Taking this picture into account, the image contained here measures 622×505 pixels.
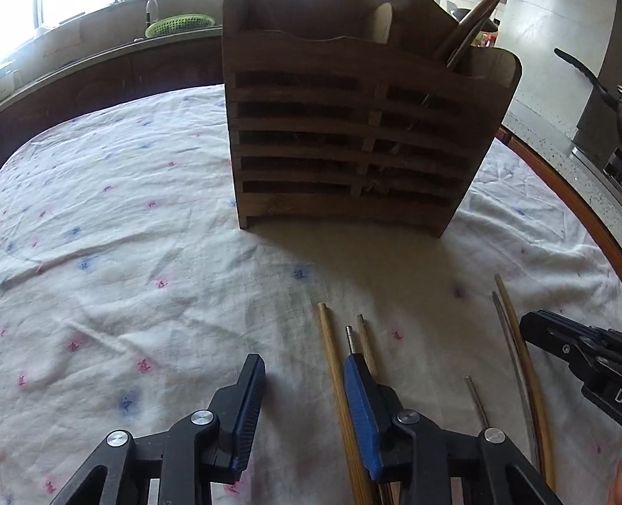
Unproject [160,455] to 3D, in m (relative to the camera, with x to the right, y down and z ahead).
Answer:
(-0.042, 0.056, 0.060)

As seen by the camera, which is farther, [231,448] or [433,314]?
[433,314]

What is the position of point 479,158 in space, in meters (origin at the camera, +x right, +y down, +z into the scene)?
(0.109, -0.064, 0.163)

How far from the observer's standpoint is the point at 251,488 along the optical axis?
95 millimetres

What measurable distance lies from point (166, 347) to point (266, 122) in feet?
0.43

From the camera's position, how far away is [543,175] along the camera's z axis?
0.38 metres

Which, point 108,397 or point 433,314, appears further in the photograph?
point 433,314

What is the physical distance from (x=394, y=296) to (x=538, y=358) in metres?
0.12

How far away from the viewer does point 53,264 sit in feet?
0.52

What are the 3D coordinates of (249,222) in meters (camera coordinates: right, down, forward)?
(-0.043, -0.022, 0.203)

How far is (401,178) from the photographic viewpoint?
179mm

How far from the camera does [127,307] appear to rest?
0.483ft

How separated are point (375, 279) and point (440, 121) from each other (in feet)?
0.35

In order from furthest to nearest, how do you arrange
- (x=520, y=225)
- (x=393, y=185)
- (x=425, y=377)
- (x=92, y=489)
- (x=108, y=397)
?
(x=520, y=225) > (x=393, y=185) > (x=425, y=377) > (x=108, y=397) > (x=92, y=489)

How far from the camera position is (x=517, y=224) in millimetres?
253

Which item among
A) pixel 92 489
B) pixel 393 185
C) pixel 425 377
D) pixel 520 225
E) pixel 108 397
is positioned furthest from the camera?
pixel 520 225

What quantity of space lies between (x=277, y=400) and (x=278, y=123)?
14.0 centimetres

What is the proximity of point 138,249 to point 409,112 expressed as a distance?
7.45 inches

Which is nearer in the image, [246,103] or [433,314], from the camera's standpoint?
[246,103]

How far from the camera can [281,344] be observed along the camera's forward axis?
5.74 inches

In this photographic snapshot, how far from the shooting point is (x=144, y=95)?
96.4 cm

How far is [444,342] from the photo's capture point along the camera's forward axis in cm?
15.7

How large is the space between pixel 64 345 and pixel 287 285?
146 millimetres
